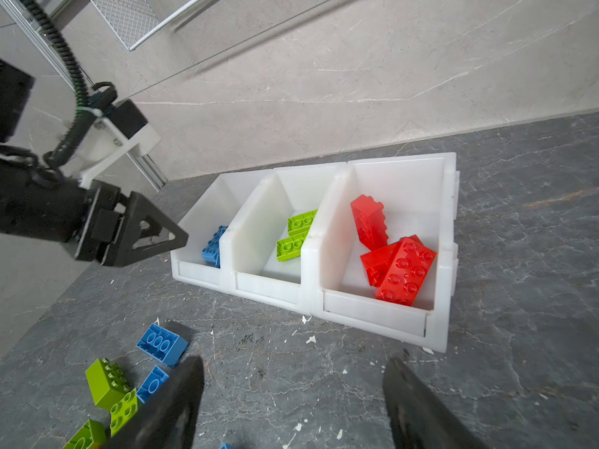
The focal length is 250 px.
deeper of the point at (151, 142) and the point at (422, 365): point at (151, 142)
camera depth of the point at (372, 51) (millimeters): 410
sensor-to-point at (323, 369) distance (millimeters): 248
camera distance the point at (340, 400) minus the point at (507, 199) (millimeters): -77
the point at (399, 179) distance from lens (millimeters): 307
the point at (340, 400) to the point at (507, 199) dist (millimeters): 284
